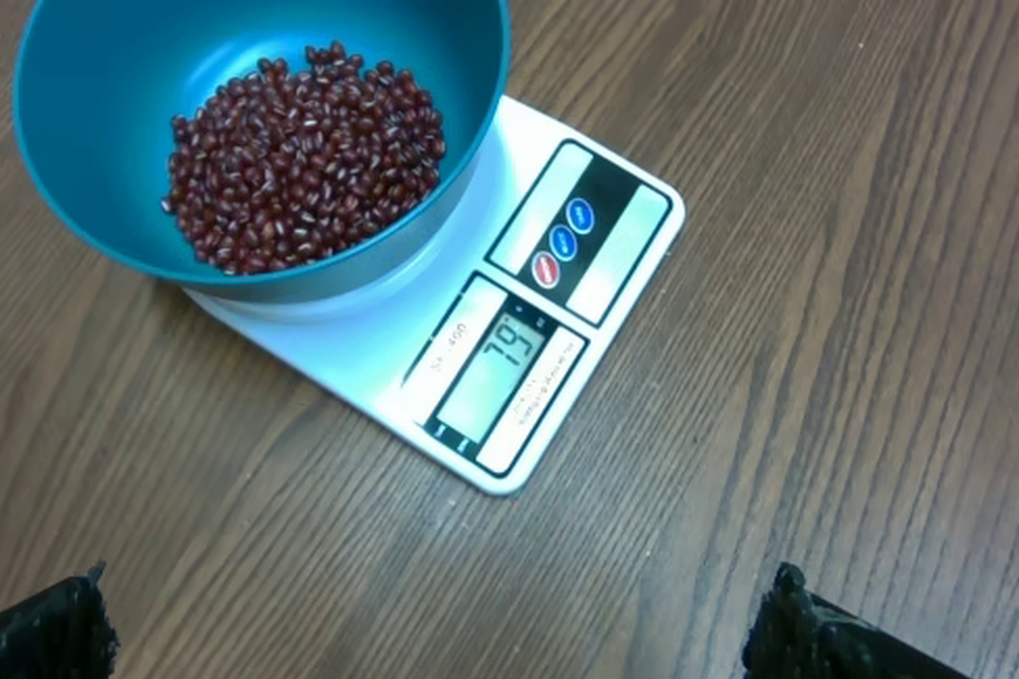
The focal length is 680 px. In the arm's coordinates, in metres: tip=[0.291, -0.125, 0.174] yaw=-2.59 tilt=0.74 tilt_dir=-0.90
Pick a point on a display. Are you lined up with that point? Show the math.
Display: at (508, 352)
Going straight down, the gripper lands at: (487, 585)
Gap right in the picture ≈ 0.009 m
Gap up in the picture ≈ 0.092 m
Picture right, in the arm's axes = (cos(yaw), sin(yaw)) = (cos(-2.59), sin(-2.59)) = (-0.852, -0.524)
Picture up, in the arm's axes = (-sin(yaw), cos(yaw)) = (0.524, -0.852)
Move = gap right × picture right + gap up × picture up = 0.009 × (-0.852, -0.524) + 0.092 × (0.524, -0.852) = (0.041, -0.083) m
Target = tip + move = (0.291, -0.125) + (0.041, -0.083) = (0.332, -0.208) m
Length of the move = √(0.041² + (-0.083)²) = 0.093 m
Lined up (within 0.02 m)? 0.093 ≥ 0.02, so no
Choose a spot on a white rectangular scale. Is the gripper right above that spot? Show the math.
White rectangular scale: at (456, 347)
Going straight down, the gripper lands at: (487, 585)
Gap right in the picture ≈ -0.011 m
Gap up in the picture ≈ 0.093 m
Picture right, in the arm's axes = (cos(yaw), sin(yaw)) = (cos(-2.59), sin(-2.59)) = (-0.852, -0.524)
Picture up, in the arm's axes = (-sin(yaw), cos(yaw)) = (0.524, -0.852)
Move = gap right × picture right + gap up × picture up = -0.011 × (-0.852, -0.524) + 0.093 × (0.524, -0.852) = (0.058, -0.073) m
Target = tip + move = (0.291, -0.125) + (0.058, -0.073) = (0.349, -0.198) m
Length of the move = √(0.058² + (-0.073)²) = 0.093 m
Lined up (within 0.02 m)? 0.093 ≥ 0.02, so no
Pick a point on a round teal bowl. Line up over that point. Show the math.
Round teal bowl: at (128, 61)
Going straight down, the gripper lands at: (487, 585)
Gap right in the picture ≈ -0.139 m
Gap up in the picture ≈ 0.198 m
Picture right, in the arm's axes = (cos(yaw), sin(yaw)) = (cos(-2.59), sin(-2.59)) = (-0.852, -0.524)
Picture up, in the arm's axes = (-sin(yaw), cos(yaw)) = (0.524, -0.852)
Move = gap right × picture right + gap up × picture up = -0.139 × (-0.852, -0.524) + 0.198 × (0.524, -0.852) = (0.222, -0.096) m
Target = tip + move = (0.291, -0.125) + (0.222, -0.096) = (0.513, -0.221) m
Length of the move = √(0.222² + (-0.096)²) = 0.242 m
Lined up already (within 0.02 m)? 0.242 ≥ 0.02, so no
